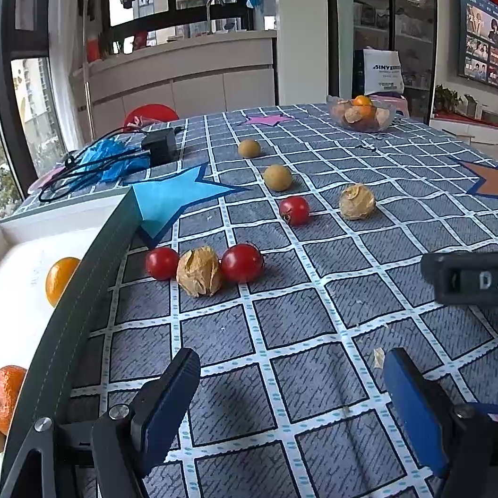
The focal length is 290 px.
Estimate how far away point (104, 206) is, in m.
0.22
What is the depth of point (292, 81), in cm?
132.0
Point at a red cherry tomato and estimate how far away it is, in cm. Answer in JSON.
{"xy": [241, 264], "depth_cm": 15.9}
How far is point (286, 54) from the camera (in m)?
1.21
